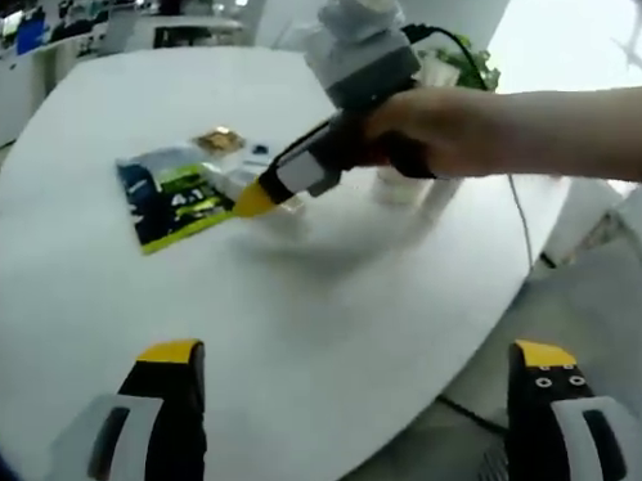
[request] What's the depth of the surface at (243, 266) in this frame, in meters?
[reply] 0.226 m
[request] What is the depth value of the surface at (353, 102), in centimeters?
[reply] 15.8 cm
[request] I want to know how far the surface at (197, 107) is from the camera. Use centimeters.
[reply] 40.6 cm
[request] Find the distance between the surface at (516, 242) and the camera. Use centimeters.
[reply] 37.6 cm
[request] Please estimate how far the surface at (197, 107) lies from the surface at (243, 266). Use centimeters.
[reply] 34.6 cm
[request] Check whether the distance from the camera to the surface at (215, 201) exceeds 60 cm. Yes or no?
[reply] No
